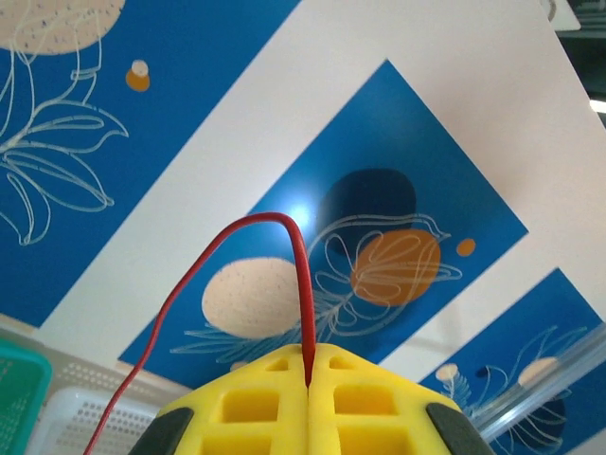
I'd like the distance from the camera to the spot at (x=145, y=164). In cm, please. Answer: The camera is 47 cm from the spot at (x=145, y=164).
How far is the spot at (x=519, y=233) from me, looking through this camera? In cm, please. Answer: That's 65 cm.
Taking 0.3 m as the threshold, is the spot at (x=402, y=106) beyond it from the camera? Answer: Yes.
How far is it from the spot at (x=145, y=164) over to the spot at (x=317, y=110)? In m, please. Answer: About 0.23 m apart.
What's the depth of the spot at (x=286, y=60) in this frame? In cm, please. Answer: Roughly 45 cm from the viewpoint.
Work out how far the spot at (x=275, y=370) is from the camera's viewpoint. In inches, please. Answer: It's 3 in away.
